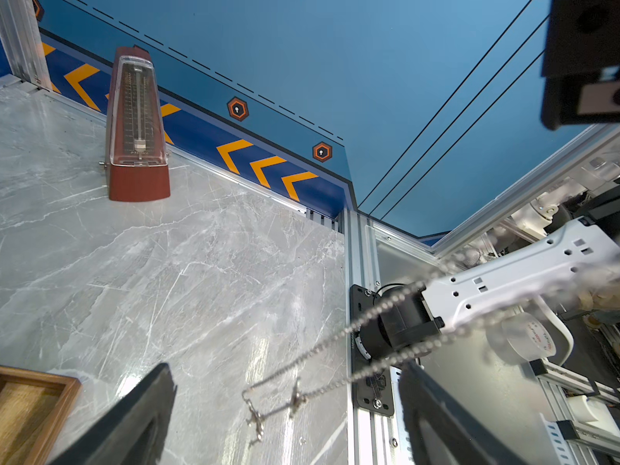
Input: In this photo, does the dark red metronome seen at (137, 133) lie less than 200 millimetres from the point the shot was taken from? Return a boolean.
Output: False
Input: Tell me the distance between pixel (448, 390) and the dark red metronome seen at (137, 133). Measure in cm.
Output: Around 66.1 centimetres
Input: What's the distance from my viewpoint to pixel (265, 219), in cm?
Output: Around 52.5 centimetres
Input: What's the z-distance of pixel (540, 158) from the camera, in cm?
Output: Around 55.4 centimetres
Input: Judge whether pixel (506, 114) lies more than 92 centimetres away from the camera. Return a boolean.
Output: False
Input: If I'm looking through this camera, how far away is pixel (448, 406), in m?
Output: Around 0.076 metres
